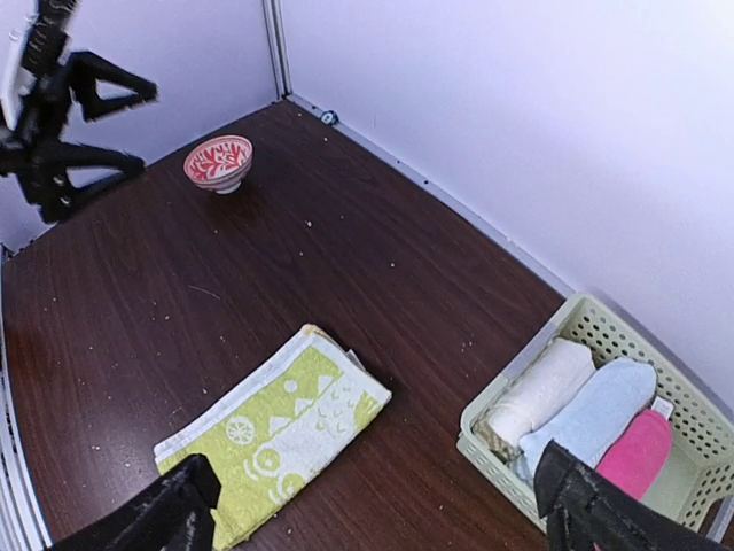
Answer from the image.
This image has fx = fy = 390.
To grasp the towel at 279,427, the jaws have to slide left.
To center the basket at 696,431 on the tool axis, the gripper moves 36.1 centimeters to the right and 19.7 centimeters down.
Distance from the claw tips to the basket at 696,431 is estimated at 43.7 centimeters.
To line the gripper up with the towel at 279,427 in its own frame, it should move 9.7 centimeters to the left and 20.3 centimeters down.
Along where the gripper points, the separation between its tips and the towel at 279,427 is 21.0 centimeters.
